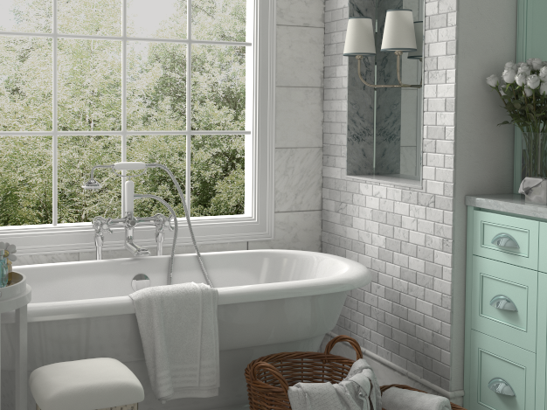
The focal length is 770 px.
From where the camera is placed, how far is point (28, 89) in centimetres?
880

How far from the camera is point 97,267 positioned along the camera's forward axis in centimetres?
393

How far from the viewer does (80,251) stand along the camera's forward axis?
415 centimetres

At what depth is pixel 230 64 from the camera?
32.4ft

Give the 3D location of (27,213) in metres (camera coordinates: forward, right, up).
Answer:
(8.96, -2.89, -0.11)

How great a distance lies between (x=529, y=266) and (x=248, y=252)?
1510mm

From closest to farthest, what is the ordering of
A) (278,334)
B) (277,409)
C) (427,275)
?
(277,409)
(278,334)
(427,275)

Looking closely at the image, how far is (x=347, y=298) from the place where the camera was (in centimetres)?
460

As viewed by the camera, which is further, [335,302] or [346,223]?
[346,223]

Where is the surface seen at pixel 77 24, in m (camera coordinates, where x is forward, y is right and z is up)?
(8.96, -2.33, 2.15)

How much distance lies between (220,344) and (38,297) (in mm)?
985

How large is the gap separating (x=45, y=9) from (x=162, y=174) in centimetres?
246

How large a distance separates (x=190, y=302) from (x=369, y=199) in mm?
1471

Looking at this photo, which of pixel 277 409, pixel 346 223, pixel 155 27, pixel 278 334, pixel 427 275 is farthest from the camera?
pixel 155 27

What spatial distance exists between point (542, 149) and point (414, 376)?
1.32 m

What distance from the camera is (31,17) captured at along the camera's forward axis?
871cm

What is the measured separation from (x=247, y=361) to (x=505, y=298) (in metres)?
1.18

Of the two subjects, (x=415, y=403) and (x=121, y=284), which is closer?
(x=415, y=403)

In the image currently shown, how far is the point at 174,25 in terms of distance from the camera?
31.1 ft

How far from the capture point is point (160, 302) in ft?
10.4

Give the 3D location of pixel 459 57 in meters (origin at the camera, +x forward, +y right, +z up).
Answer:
(3.64, 0.87, 0.69)

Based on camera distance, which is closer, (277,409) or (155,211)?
(277,409)

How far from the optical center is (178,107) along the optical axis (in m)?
9.65
